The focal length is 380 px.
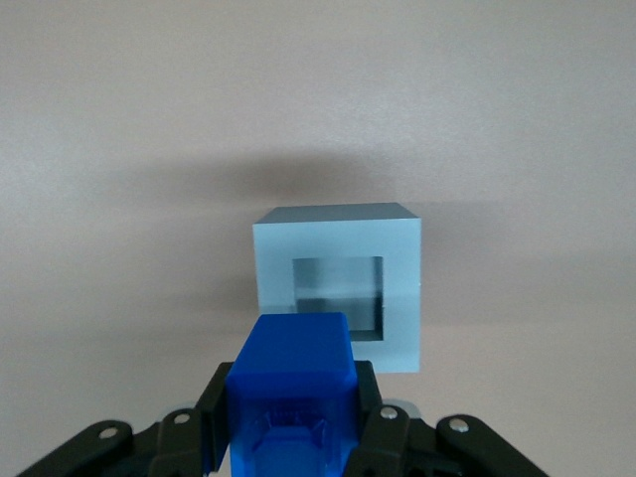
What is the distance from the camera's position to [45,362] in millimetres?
318

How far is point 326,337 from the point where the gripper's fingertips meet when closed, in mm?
21

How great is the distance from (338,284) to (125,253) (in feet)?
0.587

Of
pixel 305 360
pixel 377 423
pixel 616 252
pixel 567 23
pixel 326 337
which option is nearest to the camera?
pixel 377 423

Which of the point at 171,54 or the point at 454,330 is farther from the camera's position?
the point at 454,330

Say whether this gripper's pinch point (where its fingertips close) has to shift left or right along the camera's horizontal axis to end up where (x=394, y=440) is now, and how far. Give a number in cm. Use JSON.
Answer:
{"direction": "right", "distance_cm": 2.7}

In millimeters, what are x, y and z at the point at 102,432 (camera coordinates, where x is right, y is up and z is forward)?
(-58, -51, 100)

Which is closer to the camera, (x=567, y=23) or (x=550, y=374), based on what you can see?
(x=567, y=23)

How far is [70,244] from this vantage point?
29.8 cm

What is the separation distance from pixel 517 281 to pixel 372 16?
0.719 ft

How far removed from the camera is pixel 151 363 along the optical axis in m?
0.314

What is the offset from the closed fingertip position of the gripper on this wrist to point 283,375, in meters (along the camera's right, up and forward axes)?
(-0.004, 0.005, -0.021)

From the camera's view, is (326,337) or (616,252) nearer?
(326,337)

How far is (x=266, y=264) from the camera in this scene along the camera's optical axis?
0.705 feet

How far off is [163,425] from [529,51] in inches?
11.86

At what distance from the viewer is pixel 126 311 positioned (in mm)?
306

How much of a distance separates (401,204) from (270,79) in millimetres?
130

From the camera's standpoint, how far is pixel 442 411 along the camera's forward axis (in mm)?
313

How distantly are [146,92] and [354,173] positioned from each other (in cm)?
16.0

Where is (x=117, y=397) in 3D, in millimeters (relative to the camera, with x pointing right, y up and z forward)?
(-173, -135, 322)

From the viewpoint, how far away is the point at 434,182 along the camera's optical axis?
278 millimetres

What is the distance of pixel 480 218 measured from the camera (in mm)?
282

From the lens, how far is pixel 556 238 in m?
0.283

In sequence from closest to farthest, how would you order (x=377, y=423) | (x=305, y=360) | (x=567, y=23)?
(x=377, y=423) → (x=305, y=360) → (x=567, y=23)

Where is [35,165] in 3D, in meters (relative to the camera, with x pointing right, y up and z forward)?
(-0.217, 0.056, 0.287)

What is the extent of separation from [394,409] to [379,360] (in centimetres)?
11.9

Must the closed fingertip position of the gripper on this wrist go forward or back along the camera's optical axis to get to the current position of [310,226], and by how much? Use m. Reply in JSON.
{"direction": "forward", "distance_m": 0.055}
